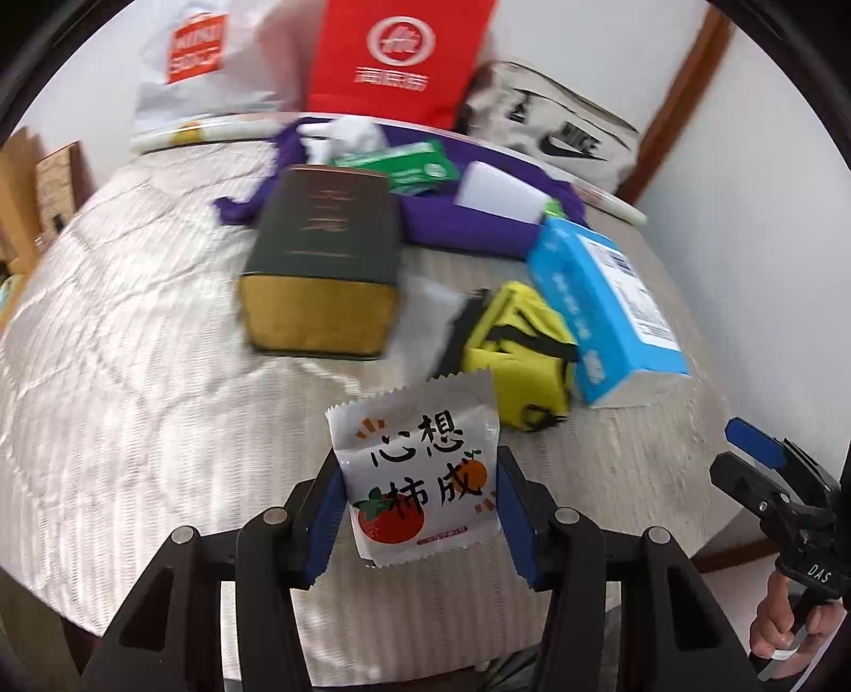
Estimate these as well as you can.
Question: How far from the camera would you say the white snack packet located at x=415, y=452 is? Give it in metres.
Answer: Roughly 0.100 metres.

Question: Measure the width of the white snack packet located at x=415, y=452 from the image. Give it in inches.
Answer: Roughly 2.0 inches.

